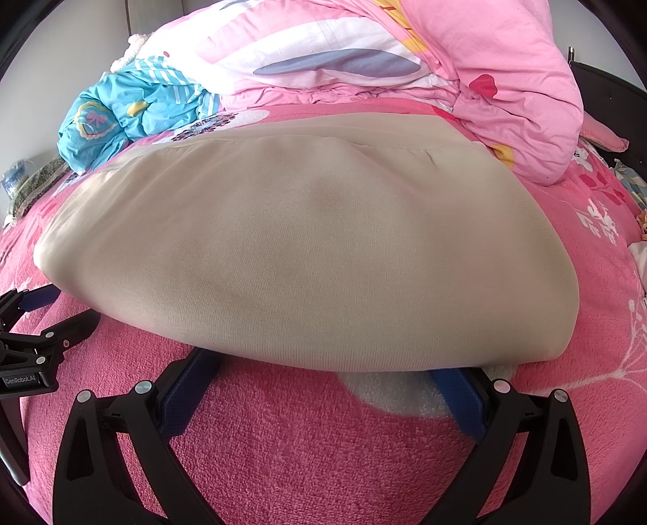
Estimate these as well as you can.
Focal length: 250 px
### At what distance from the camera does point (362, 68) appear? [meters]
0.262 m

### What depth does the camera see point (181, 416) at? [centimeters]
6.6 cm

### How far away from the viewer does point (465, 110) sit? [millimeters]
256 mm

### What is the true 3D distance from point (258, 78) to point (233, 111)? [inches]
3.9 in

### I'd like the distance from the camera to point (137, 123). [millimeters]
440 mm

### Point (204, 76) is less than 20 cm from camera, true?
No

